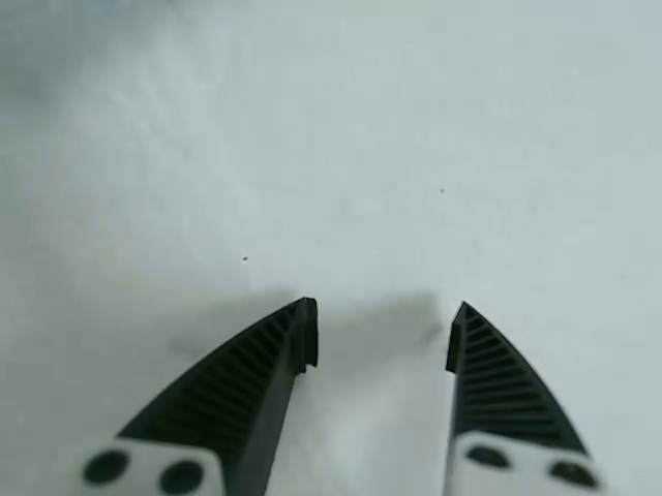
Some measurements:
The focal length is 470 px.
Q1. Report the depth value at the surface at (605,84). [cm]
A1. 13.2

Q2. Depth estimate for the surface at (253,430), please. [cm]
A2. 8.5

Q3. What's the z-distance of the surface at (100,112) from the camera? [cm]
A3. 12.7

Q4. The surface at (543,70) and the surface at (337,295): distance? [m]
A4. 0.085

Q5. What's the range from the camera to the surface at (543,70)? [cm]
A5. 13.1

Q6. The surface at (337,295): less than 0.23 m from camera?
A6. Yes

